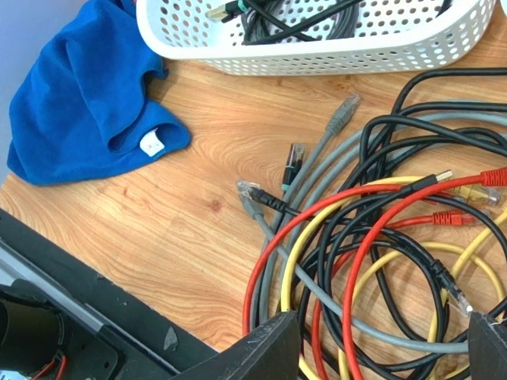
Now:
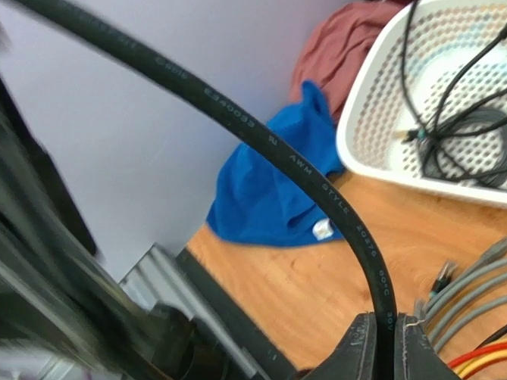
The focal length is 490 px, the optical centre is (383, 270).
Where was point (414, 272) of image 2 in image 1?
[265, 168]
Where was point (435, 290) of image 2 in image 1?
[287, 179]
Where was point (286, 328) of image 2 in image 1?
[131, 265]
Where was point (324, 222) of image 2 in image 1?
[152, 134]
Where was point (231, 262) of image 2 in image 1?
[51, 207]
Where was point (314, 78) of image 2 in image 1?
out of view
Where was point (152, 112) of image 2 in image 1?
out of view
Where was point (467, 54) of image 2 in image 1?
out of view
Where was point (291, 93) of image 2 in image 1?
out of view
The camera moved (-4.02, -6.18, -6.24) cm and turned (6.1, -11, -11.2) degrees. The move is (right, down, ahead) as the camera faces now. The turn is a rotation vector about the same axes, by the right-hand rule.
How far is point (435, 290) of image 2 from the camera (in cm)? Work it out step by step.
Match in image 1: (287, 179)
Lens distortion: small
Corrected for the turn = (287, 179) rotated by (-6.1, 11, 11.2) degrees = (396, 226)
Disparity in y = 226 - 290 = -64 px
Pixels from centre = 226 - 270 = -44 px
Depth = (focal length × move down - pixels from centre × move ahead) / disparity = (490 × (-6.18) - (-44) × (-6.24)) / (-64) = (-3028.2 - 274.56) / (-64) = -3302.76 / (-64) = 51.6 cm
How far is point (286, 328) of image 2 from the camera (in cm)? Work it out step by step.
Match in image 1: (131, 265)
Lens distortion: small
Corrected for the turn = (131, 265) rotated by (-6.1, 11, 11.2) degrees = (240, 279)
Disparity in y = 279 - 328 = -49 px
Pixels from centre = 279 - 270 = 9 px
Depth = (focal length × move down - pixels from centre × move ahead) / disparity = (490 × (-6.18) - 9 × (-6.24)) / (-49) = (-3028.2 - (-56.16)) / (-49) = -2972.04 / (-49) = 60.7 cm
